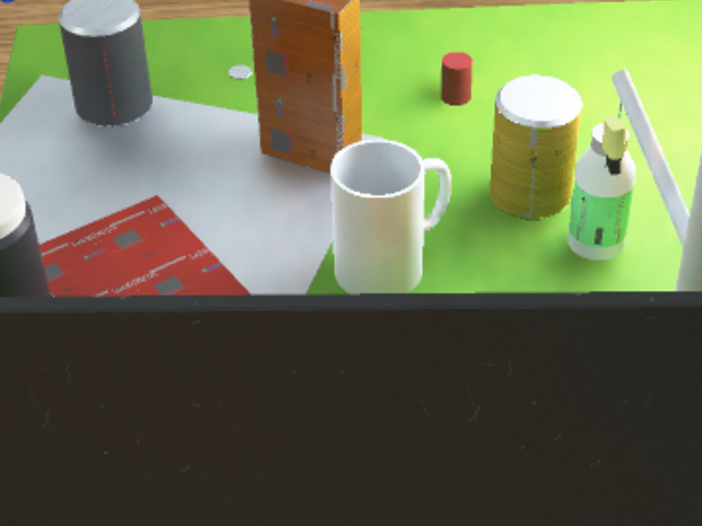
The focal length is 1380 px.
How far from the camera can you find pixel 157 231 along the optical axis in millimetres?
1201

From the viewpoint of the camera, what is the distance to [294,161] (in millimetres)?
1281

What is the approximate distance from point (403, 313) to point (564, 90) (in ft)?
2.432

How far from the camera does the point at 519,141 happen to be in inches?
45.73

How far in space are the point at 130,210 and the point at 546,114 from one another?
0.374m

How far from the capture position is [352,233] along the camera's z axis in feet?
3.625

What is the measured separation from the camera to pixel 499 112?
3.818ft

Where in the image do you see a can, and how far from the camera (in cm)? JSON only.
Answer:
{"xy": [534, 147], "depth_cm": 116.0}

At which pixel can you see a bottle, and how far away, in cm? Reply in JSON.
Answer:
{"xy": [601, 202], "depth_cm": 113.5}

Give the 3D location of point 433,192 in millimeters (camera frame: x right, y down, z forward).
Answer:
(75, -64, 1250)

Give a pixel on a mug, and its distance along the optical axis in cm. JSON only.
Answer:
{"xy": [382, 223], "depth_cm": 109.0}

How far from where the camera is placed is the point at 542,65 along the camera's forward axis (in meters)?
1.399

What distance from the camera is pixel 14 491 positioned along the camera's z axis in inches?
21.25

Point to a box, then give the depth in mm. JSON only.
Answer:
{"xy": [306, 69], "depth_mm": 1203}

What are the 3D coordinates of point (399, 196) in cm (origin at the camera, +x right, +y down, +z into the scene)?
(3.8, -5.2, 107.6)

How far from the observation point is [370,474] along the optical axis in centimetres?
53.2
